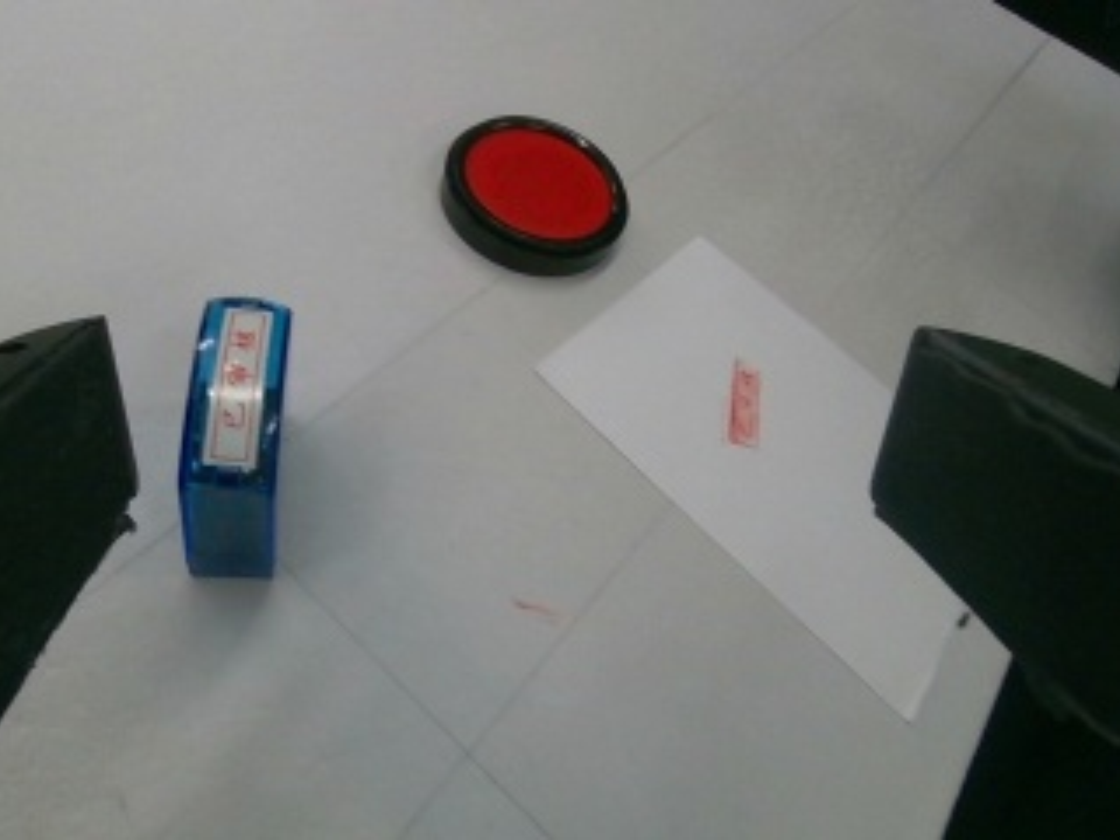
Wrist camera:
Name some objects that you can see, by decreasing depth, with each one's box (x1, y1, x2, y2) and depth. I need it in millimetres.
red ink pad: [441, 116, 626, 276], 270 mm
white paper: [539, 238, 962, 721], 257 mm
blue stamp: [178, 298, 290, 578], 150 mm

